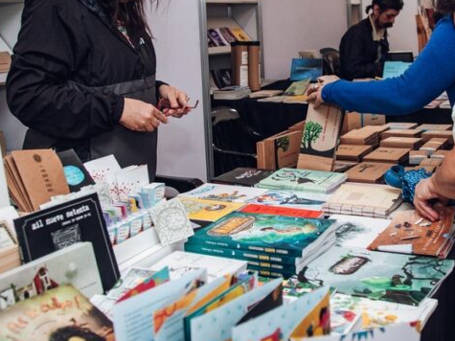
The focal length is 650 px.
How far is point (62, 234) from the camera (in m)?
1.252
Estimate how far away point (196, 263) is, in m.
1.483
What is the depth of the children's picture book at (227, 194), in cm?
208.0
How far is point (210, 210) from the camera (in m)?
1.885
